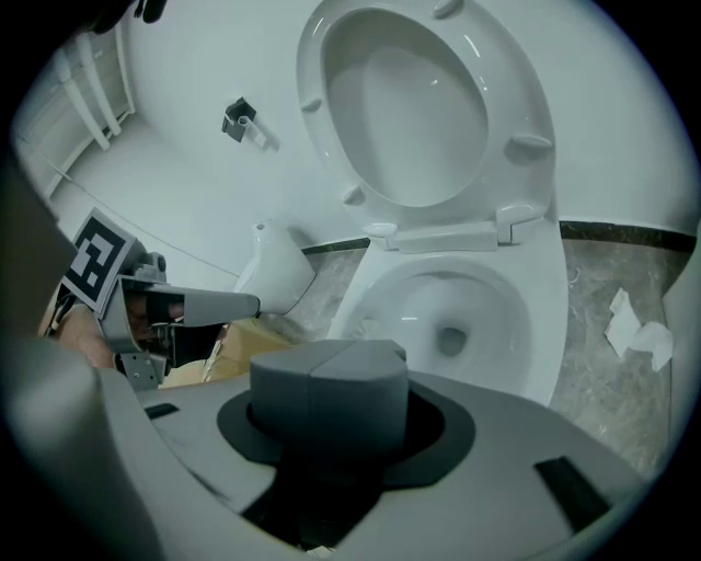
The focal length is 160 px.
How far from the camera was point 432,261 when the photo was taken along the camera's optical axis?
28.2 centimetres

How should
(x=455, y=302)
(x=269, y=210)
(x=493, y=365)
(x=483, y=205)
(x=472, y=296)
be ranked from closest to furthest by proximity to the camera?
1. (x=483, y=205)
2. (x=493, y=365)
3. (x=472, y=296)
4. (x=455, y=302)
5. (x=269, y=210)

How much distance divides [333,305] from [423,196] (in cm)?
83.7

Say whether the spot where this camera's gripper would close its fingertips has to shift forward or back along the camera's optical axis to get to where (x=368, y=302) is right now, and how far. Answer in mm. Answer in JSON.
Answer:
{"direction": "forward", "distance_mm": 223}

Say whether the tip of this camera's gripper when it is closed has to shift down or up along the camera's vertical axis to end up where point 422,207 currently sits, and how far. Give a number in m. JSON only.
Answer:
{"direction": "up", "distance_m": 0.161}

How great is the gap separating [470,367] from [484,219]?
0.303m

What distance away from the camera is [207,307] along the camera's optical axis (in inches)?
4.50

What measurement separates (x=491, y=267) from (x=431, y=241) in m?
0.105

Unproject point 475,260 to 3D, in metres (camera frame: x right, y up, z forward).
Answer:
(0.198, 0.030, 0.221)

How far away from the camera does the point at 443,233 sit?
0.785 ft

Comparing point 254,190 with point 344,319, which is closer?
point 344,319

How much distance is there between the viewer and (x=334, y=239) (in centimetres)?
121.8

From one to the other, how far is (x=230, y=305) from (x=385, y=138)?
32.6 centimetres

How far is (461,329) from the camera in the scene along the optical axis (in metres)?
0.362

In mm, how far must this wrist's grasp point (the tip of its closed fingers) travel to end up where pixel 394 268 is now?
245

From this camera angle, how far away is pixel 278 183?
35.13 inches

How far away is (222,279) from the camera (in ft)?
4.649

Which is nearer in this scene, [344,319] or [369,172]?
[369,172]

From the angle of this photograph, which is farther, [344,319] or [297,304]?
[297,304]

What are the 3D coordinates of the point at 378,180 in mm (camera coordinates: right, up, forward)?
(51, 174, 262)

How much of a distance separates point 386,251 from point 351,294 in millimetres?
122

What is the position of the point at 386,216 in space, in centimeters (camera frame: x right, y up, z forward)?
(7.0, 12.1, 30.1)

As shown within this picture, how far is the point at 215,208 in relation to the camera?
125.6 centimetres

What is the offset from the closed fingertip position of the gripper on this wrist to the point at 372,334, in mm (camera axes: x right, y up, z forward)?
(58, -67, 240)

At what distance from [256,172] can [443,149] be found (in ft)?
3.621

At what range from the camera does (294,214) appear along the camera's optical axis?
1.131m

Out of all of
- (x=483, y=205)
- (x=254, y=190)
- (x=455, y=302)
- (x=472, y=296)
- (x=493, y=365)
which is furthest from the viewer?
(x=254, y=190)
